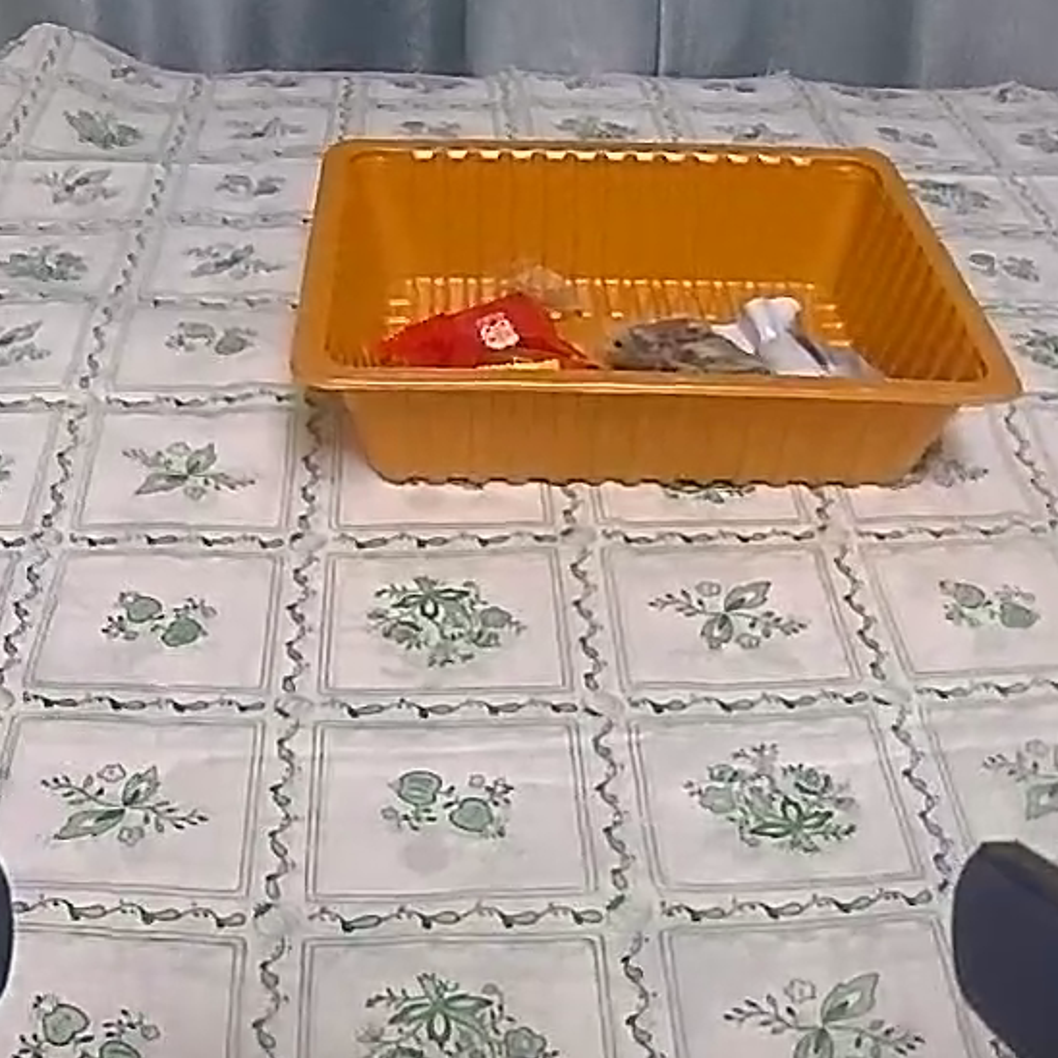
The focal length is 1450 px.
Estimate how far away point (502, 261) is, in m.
0.689
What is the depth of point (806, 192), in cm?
67.7
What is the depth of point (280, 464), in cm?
57.8
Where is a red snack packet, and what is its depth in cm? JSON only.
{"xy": [504, 323], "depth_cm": 61.4}
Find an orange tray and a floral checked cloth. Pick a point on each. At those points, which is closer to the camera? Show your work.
Orange tray: pixel (419, 226), depth: about 68.0 cm
Floral checked cloth: pixel (483, 863), depth: about 42.1 cm
Depths: 42.1 < 68.0
Closer: floral checked cloth
